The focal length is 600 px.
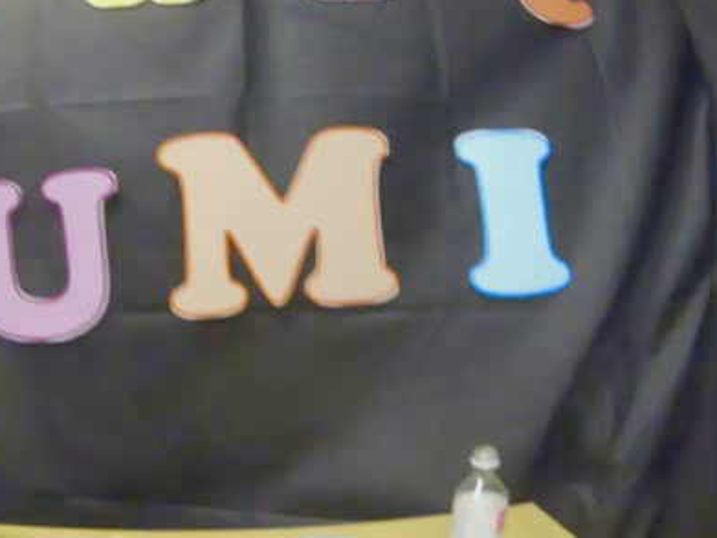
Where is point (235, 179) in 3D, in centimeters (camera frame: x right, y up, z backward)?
(-17.7, 15.6, -87.6)

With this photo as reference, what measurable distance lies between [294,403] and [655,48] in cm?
96.5

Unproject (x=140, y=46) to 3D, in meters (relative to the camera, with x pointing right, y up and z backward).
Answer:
(-0.327, 0.428, -0.874)

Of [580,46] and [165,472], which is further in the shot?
[580,46]

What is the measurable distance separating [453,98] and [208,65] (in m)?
0.390

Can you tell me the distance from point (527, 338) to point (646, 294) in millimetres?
231

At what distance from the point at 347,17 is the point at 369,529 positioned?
895 mm

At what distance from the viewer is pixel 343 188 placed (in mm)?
896

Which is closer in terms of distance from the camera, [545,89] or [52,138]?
[52,138]

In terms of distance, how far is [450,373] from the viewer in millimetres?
881

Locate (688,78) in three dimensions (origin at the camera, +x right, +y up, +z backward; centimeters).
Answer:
(63.1, 42.3, -93.8)

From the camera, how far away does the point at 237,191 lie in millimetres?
874

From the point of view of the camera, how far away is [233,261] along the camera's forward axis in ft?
2.848

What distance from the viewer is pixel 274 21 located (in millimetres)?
912

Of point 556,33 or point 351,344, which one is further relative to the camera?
point 556,33

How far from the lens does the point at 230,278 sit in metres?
0.862

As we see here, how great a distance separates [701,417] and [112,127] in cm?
109.0

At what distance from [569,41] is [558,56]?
0.167 feet

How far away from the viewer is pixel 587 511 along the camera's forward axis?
86.8cm

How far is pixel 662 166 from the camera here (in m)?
0.916

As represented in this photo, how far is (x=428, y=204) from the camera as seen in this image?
2.996 ft
